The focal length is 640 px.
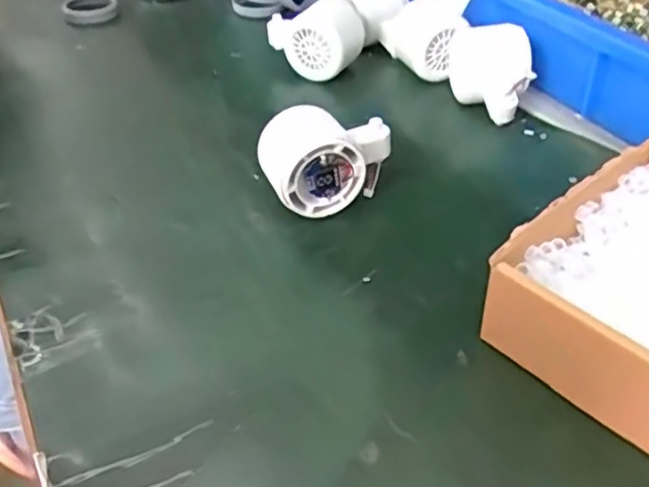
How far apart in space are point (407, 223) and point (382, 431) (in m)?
0.170

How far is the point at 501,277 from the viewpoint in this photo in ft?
1.010

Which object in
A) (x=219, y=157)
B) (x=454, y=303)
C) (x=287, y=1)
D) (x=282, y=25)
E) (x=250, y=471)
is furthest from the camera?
(x=287, y=1)

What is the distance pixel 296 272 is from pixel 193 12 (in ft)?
1.596

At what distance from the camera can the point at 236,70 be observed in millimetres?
601

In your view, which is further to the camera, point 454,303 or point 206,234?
point 206,234

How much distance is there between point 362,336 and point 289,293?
0.174 feet

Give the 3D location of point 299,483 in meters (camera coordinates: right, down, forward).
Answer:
(-0.011, 0.104, 0.278)

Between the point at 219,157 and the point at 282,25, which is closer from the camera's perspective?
the point at 219,157

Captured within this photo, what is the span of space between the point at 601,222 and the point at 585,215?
0.010 m

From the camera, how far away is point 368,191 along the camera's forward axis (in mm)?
434

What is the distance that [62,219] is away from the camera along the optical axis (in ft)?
1.353

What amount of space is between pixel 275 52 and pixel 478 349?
36.6cm

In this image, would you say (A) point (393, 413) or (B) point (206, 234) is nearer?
(A) point (393, 413)

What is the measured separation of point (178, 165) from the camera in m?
0.489

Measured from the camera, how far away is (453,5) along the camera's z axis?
21.14 inches

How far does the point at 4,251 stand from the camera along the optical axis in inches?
15.57

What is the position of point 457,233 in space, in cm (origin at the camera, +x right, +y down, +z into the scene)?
(8.9, -0.7, 43.1)

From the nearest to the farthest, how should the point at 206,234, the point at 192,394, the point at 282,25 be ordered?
the point at 192,394 < the point at 206,234 < the point at 282,25

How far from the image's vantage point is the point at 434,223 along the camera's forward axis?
43.3cm

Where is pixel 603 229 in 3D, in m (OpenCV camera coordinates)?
(0.153, -0.008, 0.354)

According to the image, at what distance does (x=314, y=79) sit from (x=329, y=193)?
0.196 meters

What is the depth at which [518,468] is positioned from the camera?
0.283m
